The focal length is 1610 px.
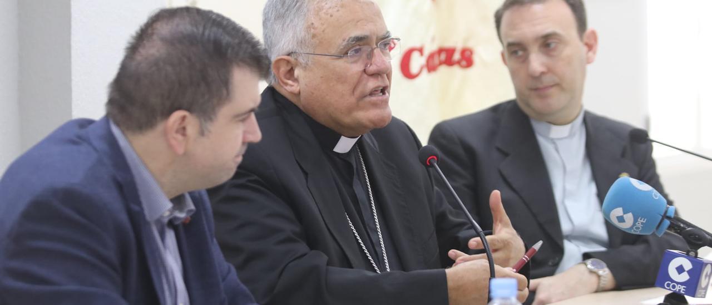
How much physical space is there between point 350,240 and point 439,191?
105cm

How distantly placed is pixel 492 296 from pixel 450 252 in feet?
7.00

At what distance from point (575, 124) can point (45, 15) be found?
2535 mm

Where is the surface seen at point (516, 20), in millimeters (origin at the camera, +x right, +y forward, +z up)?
(673, 6766, 554)

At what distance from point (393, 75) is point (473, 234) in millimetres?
2959

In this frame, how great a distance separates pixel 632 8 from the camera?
11430mm

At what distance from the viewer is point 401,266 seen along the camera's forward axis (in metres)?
5.05

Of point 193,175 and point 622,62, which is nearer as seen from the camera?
point 193,175

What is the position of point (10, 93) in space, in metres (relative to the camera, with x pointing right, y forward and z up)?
(-1.12, 5.24, 0.19)

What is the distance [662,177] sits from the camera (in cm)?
1127

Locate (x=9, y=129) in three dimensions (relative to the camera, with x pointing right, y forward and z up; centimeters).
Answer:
(-112, 523, 7)

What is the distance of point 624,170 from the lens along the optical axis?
661 cm

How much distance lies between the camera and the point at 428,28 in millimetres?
8797

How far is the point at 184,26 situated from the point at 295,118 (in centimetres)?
171

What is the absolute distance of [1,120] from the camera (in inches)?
202

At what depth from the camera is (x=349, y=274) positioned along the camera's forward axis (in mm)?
4258

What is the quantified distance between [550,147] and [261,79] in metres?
3.31

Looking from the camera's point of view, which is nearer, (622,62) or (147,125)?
(147,125)

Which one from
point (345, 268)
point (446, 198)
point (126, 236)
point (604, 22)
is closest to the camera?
point (126, 236)

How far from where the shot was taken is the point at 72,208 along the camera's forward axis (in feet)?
9.47

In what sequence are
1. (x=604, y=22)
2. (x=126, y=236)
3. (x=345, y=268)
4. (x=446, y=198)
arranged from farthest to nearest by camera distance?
(x=604, y=22) → (x=446, y=198) → (x=345, y=268) → (x=126, y=236)

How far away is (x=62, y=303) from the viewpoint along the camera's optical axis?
2781 mm
